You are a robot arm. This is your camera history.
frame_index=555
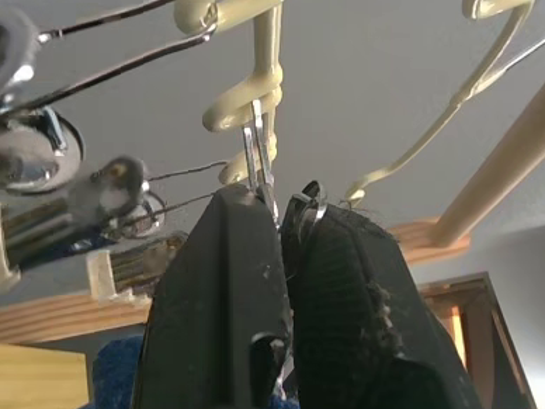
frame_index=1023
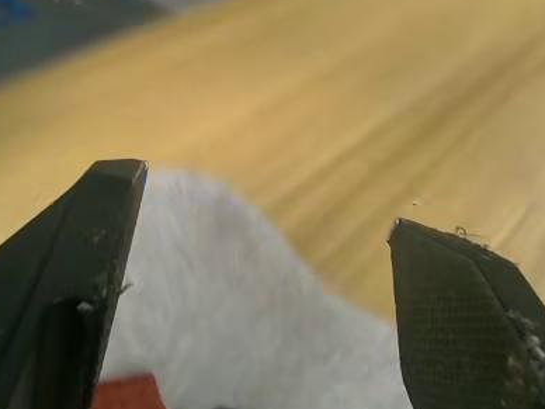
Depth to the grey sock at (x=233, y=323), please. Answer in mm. About 189 mm.
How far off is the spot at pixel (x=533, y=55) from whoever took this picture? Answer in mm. Close to 301 mm.
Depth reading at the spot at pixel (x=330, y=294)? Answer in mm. Depth: 207 mm.
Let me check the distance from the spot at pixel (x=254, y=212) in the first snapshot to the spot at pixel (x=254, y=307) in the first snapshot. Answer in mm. The distance is about 19 mm.
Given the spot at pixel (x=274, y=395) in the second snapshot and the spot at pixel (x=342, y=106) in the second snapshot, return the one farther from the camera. The spot at pixel (x=342, y=106) in the second snapshot is the farther one.
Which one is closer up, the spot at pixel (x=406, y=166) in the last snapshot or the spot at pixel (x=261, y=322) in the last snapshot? The spot at pixel (x=261, y=322) in the last snapshot is closer.
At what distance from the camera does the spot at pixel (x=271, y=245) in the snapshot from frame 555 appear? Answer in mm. 75 mm, roughly.
